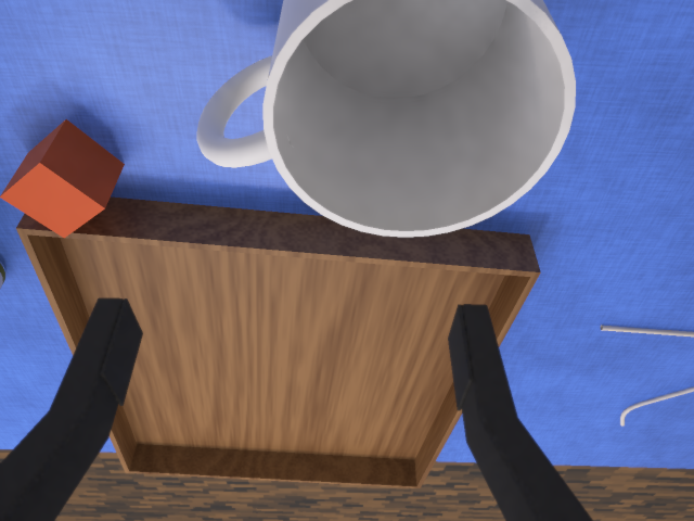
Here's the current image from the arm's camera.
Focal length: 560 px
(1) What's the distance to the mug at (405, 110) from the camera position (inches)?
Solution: 9.9 inches.
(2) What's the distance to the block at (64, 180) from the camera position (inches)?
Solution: 10.1 inches.
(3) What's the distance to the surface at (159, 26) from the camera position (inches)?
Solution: 9.4 inches.
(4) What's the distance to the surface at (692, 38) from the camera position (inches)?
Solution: 9.4 inches.
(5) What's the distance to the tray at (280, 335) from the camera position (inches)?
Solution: 15.7 inches.
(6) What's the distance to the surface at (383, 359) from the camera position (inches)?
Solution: 16.6 inches.
